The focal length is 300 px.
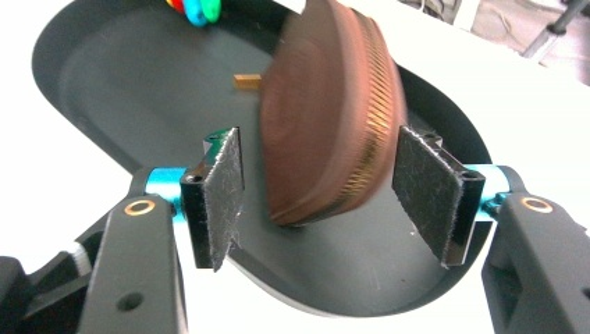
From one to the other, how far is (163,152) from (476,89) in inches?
8.99

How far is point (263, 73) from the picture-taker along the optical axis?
215mm

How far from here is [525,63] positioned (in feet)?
0.82

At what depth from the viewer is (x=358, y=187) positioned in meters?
0.12

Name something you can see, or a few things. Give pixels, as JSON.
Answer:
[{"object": "pouch", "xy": [327, 118]}]

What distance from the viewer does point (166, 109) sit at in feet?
0.66

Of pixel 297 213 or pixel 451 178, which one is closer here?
pixel 451 178

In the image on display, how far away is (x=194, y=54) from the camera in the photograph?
0.745 feet

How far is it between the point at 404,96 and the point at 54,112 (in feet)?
0.75

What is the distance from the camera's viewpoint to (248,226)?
0.538 feet

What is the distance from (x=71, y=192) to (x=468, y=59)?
0.981 feet

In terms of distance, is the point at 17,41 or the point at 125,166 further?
the point at 17,41

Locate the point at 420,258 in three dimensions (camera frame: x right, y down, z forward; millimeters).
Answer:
(67, 49, 160)

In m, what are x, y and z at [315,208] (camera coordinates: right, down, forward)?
(0.009, 0.019, 0.137)

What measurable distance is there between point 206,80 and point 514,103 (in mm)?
227

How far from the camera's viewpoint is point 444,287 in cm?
14.7

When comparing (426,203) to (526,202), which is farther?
(426,203)

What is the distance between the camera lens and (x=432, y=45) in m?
0.26
